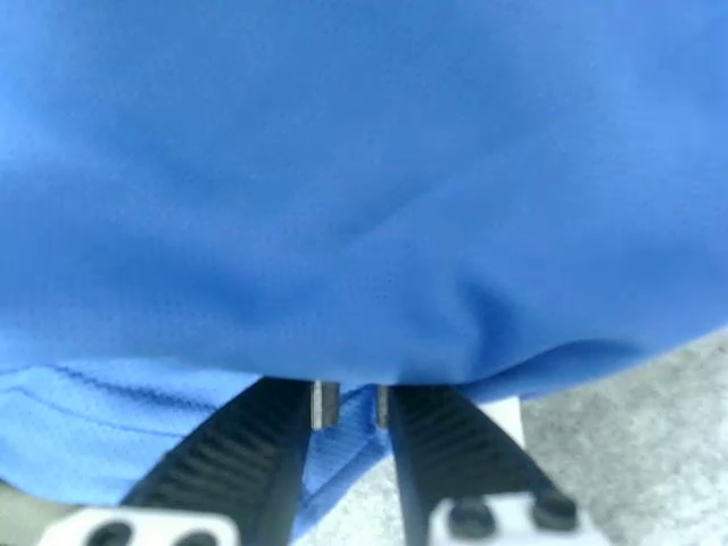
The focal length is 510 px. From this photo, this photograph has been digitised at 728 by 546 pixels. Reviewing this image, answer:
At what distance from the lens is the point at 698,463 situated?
144 millimetres

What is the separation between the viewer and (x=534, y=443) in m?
0.137

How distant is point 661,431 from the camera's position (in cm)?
13.7

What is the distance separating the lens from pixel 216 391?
11.5 centimetres

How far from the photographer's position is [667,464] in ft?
0.472

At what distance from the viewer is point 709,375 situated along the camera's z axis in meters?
0.127

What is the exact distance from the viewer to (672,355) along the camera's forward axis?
0.123 m

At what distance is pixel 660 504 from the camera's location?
0.153 metres

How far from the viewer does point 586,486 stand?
14.6 cm
